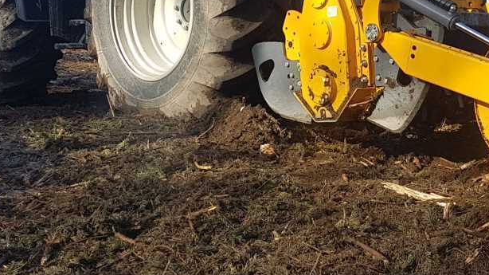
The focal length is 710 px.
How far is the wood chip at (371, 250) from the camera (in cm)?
283.2
